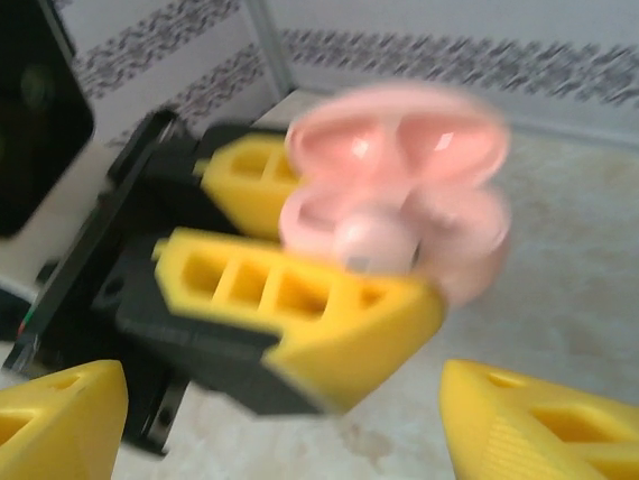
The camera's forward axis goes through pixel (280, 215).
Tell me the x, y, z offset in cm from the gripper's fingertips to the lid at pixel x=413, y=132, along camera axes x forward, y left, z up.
(0.3, -2.8, 5.3)
